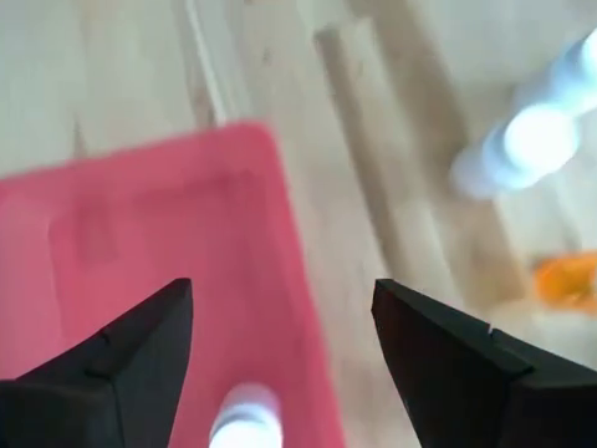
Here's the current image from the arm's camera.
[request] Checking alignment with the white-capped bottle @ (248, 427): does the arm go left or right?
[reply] Left
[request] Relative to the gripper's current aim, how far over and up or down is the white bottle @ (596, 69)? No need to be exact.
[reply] 18 centimeters to the right and 6 centimeters up
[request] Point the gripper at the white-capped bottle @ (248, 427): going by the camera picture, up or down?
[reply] Down
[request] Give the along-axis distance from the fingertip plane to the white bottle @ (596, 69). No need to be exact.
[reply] 14 centimeters
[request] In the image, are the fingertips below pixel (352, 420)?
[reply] No
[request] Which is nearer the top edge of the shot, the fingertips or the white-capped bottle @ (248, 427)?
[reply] The fingertips
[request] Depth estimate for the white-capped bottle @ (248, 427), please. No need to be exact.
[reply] 20 centimeters
